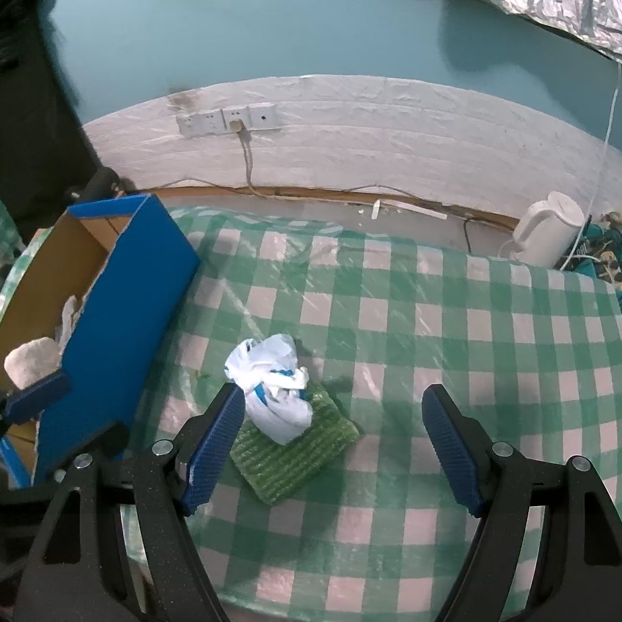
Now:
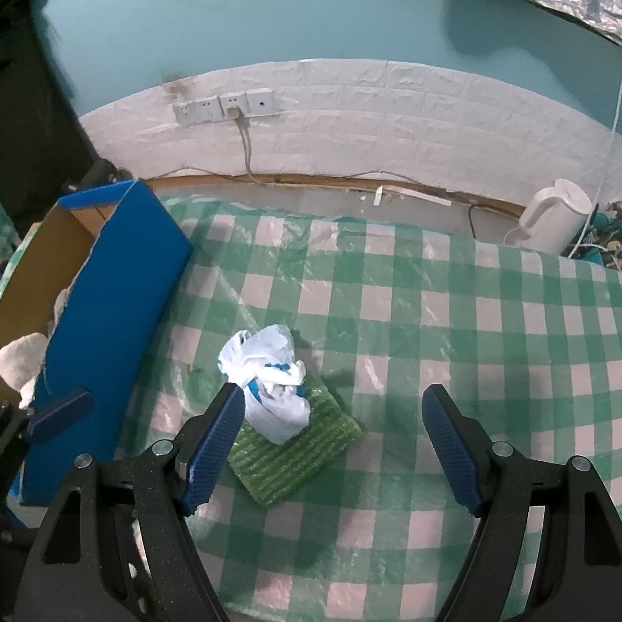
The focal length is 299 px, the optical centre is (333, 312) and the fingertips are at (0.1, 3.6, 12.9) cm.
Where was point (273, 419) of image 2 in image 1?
[278, 421]
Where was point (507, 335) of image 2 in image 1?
[497, 345]
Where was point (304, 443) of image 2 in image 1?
[305, 444]
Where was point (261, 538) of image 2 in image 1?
[265, 535]
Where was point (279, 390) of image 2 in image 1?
[283, 394]
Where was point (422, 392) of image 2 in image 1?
[419, 395]
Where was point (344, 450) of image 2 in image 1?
[342, 451]
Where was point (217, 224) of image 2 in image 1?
[223, 238]
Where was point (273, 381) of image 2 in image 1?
[278, 386]
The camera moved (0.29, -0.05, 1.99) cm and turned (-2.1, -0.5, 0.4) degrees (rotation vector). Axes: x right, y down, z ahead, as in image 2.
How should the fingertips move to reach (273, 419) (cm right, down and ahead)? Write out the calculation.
Same point in image 1: (278, 421)
Lens distortion: small
With the camera's turn undone = (278, 421) rotated by (2.1, 0.5, -0.4) degrees = (282, 409)
Disparity in y = 409 - 419 = -10 px
Pixels from centre = 409 - 312 = 97 px
Depth = (focal length * move down - pixels from centre * move ahead) / disparity = (299 * (-0.05) - 97 * 1.99) / (-10) = (-14.95 - 193.03) / (-10) = -207.98 / (-10) = 20.8 cm
Right of the camera ~ -4.4 cm
Down from the camera ~ 7.9 cm
Offset = (right, down, depth) - fingertips = (-4.4, 7.9, 20.8) - (0.1, 3.6, 12.9) = (-4.5, 4.3, 7.9) cm
Is that point where the fingertips would close? no
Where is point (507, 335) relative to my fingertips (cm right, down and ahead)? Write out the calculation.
Same point in image 1: (497, 345)
Lens distortion: too large to triangulate
Estimated depth ~ 26.9 cm
Right of the camera ~ 17.8 cm
Down from the camera ~ 2.4 cm
Offset = (right, down, depth) - fingertips = (17.8, 2.4, 26.9) - (0.1, 3.6, 12.9) = (17.7, -1.2, 14.0) cm
Is that point where the fingertips would close? no
